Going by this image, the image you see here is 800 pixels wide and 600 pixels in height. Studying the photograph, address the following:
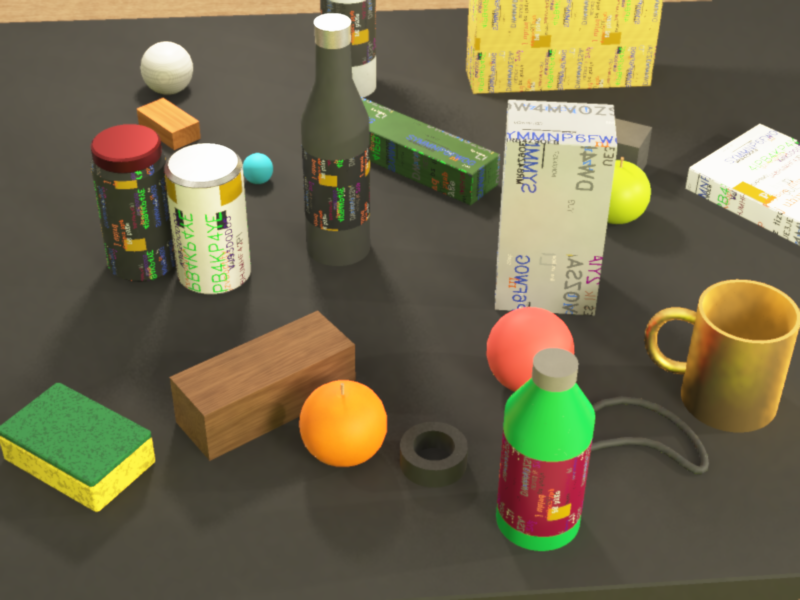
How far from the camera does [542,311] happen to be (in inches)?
40.19

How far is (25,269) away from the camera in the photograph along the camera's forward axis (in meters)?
1.169

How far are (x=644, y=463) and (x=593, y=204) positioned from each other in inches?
8.54

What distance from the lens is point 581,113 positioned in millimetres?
1054

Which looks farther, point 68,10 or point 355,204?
point 68,10

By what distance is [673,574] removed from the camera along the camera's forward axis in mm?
901

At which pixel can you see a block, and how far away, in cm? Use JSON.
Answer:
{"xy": [169, 123], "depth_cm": 133.1}

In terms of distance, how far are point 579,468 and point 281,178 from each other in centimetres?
53.7

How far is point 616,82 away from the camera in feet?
4.710

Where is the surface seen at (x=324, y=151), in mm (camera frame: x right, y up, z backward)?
(-65, 128, -1100)

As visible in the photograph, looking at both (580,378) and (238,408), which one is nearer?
(238,408)

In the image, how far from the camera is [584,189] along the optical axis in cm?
104.2

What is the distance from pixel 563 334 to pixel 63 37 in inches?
31.97

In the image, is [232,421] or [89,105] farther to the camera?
[89,105]

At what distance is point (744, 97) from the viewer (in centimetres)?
142.5

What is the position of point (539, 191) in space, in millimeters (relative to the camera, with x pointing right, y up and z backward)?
(114, 89, -1047)

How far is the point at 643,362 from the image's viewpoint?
1076mm

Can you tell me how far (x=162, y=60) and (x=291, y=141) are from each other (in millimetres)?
173
